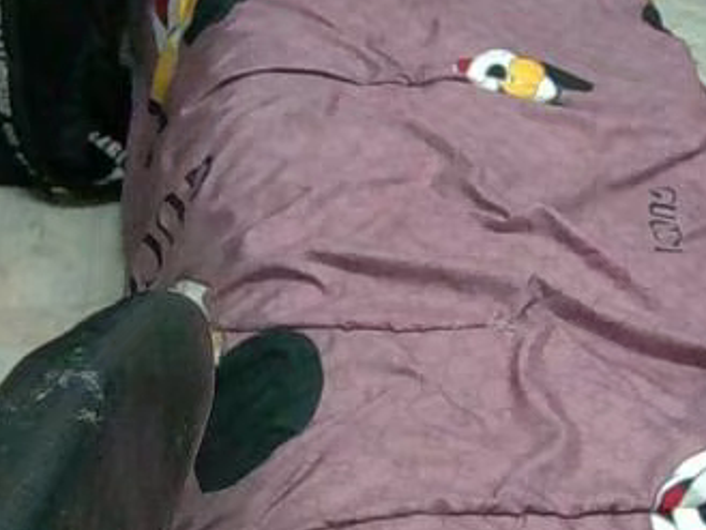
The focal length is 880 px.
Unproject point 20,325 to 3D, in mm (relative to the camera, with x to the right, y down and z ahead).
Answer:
(-370, 68, 1015)

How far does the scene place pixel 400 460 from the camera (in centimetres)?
45.5

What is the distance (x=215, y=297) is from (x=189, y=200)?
0.12 meters

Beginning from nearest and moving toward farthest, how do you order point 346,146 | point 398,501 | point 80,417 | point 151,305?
point 80,417 < point 151,305 < point 398,501 < point 346,146

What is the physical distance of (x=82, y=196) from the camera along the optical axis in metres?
1.19

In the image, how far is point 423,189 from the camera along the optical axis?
642 mm

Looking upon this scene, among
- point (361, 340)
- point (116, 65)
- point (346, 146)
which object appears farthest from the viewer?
point (116, 65)

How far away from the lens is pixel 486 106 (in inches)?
29.23

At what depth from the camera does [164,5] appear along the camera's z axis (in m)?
0.98

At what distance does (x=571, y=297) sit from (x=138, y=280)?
1.335ft

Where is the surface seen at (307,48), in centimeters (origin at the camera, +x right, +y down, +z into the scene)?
(-3.8, -18.8, 77.4)

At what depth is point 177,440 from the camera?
0.09 metres

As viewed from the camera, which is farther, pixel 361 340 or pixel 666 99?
pixel 666 99

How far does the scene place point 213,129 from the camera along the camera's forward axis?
70.0cm

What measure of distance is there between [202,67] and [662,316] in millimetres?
447

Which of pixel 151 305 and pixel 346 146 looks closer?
pixel 151 305

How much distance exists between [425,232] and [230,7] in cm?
34.9

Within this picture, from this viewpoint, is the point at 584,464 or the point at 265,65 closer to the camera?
the point at 584,464

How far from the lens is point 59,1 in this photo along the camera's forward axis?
3.500 ft

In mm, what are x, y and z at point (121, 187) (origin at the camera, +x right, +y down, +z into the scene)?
(-302, -101, 1186)

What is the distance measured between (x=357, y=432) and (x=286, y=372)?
62mm

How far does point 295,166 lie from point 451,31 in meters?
0.29

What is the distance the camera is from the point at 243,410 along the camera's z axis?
1.653 ft
